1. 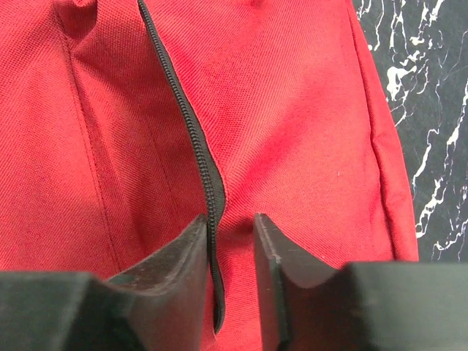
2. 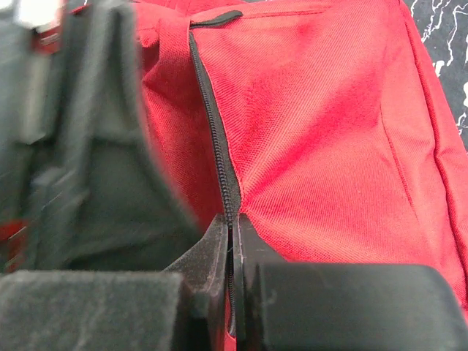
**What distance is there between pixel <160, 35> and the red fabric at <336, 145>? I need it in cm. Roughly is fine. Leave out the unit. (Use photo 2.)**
12

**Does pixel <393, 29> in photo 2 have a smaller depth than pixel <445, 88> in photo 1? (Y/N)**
Y.

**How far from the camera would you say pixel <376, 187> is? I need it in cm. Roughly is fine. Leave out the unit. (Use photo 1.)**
27

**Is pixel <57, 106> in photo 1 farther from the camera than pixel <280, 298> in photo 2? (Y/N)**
Y.

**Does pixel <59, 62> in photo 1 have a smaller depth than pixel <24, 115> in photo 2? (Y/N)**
N.

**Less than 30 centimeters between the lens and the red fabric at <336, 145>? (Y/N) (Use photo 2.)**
Y.

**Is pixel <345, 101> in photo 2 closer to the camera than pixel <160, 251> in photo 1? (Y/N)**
N.

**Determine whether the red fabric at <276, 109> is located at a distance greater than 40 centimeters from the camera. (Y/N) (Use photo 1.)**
N.

